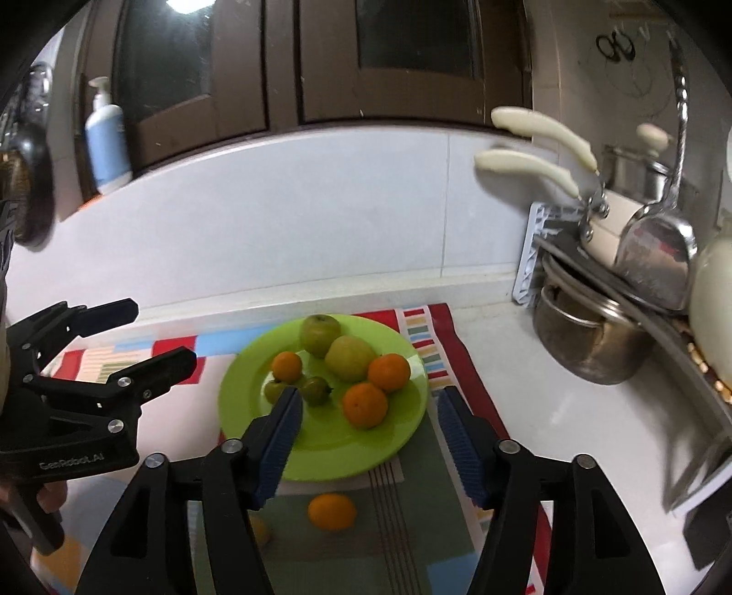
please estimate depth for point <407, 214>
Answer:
332 millimeters.
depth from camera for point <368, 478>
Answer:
210 millimeters.
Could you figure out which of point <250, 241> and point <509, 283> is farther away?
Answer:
Point <509, 283>.
